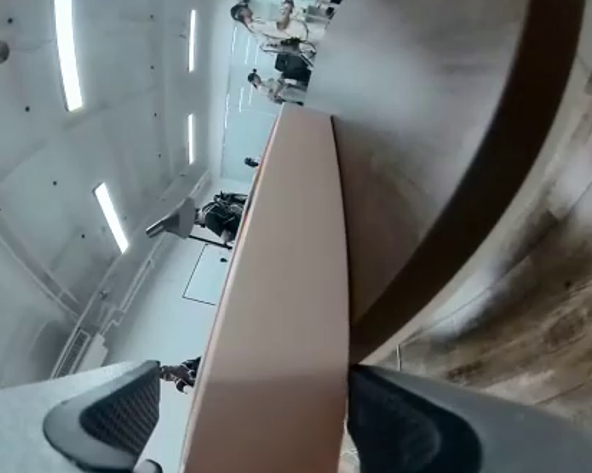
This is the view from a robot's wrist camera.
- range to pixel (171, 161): 5.8 m
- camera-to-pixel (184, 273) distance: 4.3 m
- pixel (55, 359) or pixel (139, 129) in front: Pixel (55, 359)
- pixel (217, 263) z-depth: 3.7 m
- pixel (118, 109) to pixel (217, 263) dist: 3.5 m
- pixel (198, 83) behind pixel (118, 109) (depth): 1.9 m
